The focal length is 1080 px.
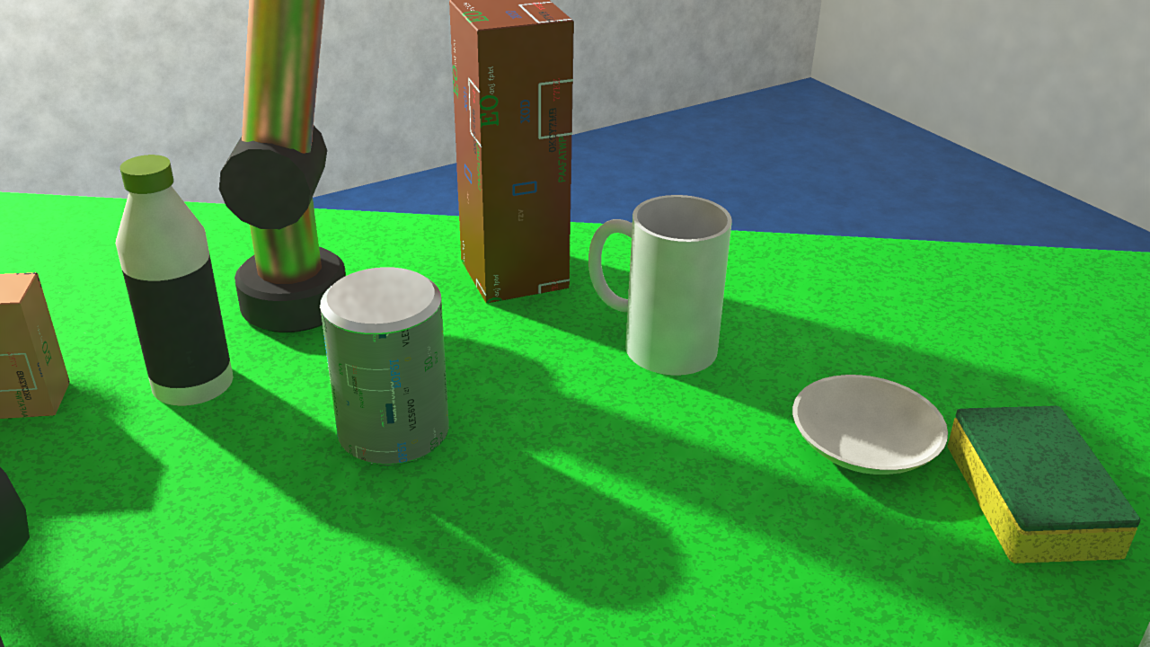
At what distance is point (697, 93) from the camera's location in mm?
3701

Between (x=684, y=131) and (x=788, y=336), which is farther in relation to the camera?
(x=684, y=131)

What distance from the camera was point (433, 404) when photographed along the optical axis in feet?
2.269

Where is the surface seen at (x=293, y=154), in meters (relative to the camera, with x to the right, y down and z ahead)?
(-0.198, -0.119, 0.761)

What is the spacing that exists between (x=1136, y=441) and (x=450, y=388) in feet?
1.551

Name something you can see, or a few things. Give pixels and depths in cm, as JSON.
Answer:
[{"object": "bottle", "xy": [171, 288], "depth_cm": 70.1}, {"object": "can", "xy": [386, 364], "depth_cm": 65.4}]

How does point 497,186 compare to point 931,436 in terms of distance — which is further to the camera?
point 497,186

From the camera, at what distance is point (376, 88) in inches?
119.55

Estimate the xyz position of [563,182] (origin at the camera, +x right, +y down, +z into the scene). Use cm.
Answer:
(-0.9, -10.8, 83.4)

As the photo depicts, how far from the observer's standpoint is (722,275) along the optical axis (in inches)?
30.11

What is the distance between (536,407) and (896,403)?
0.248 metres

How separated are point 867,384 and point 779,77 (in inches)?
129.82

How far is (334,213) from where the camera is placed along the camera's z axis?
3.253 feet

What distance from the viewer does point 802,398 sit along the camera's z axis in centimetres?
73.6

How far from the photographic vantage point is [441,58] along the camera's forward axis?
10.180 ft

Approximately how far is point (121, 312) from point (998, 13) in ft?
9.872

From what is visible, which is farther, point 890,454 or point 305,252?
point 305,252

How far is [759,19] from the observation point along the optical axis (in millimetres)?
3692
